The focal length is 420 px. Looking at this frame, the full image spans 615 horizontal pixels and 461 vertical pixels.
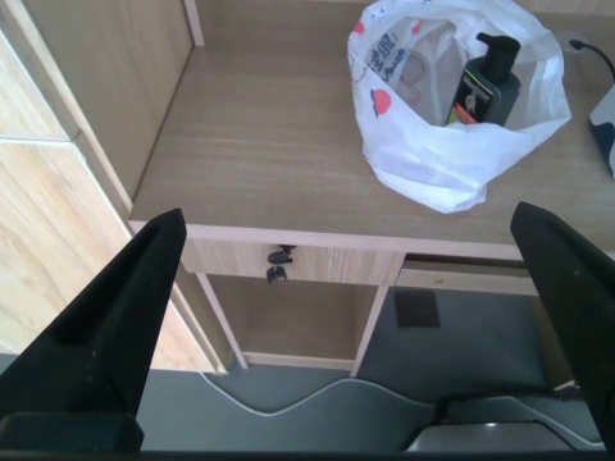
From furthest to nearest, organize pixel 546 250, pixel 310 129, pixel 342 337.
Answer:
pixel 342 337
pixel 310 129
pixel 546 250

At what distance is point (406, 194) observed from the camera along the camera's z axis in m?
0.469

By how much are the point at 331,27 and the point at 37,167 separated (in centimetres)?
48.4

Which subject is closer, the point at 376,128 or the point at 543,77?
the point at 376,128

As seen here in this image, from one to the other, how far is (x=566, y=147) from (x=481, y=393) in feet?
2.396

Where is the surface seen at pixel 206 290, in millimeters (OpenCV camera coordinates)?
(-161, 97, 678)

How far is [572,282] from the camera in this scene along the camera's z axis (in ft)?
0.333

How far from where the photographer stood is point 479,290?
582 mm

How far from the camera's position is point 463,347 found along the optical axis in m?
1.110

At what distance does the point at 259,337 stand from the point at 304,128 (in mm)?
608

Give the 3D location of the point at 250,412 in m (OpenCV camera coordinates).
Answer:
(-0.137, 0.445, 1.014)

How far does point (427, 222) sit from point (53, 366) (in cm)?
43.2

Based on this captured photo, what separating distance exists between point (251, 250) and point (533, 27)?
466mm

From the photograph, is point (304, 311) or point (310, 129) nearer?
point (310, 129)

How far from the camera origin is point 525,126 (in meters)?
0.515

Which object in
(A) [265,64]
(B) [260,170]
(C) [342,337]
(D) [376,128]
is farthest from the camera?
(C) [342,337]

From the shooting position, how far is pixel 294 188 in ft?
1.604

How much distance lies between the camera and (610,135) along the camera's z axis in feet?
1.672

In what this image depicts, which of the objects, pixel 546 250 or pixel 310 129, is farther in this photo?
pixel 310 129

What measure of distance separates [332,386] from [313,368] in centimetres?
6.6

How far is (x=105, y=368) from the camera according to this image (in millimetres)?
81

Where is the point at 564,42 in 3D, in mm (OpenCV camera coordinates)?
(402, -293, 657)

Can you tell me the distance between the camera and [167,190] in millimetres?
485
